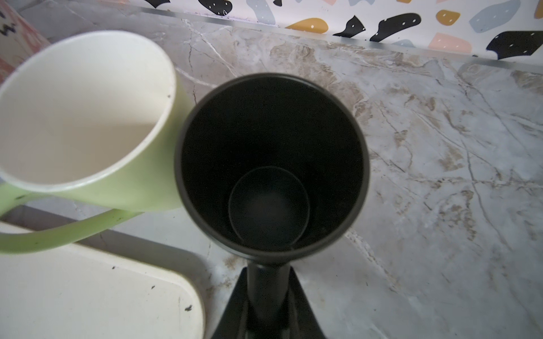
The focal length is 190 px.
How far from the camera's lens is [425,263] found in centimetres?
15.8

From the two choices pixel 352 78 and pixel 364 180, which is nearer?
pixel 364 180

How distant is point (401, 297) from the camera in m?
0.15

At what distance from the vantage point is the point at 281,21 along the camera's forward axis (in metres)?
0.28

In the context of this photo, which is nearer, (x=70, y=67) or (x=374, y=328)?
(x=70, y=67)

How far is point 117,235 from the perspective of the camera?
16.4cm

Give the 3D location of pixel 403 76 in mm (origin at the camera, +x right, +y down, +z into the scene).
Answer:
(163, -103, 227)

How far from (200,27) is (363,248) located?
0.31 meters

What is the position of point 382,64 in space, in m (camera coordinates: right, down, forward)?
(0.141, -0.118, 0.233)

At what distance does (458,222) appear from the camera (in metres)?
0.17

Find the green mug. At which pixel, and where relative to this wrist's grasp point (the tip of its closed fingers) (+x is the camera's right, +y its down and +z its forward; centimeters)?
[88,117], offset (-10.6, -7.9, 1.9)

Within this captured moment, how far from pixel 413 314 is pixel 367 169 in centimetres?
14.8

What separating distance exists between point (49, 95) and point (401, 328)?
0.26 metres

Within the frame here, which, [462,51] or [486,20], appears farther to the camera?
[462,51]

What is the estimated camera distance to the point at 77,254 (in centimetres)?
15.6

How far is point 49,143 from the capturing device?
97 millimetres

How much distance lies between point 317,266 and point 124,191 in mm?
144

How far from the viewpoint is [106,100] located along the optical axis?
116 millimetres
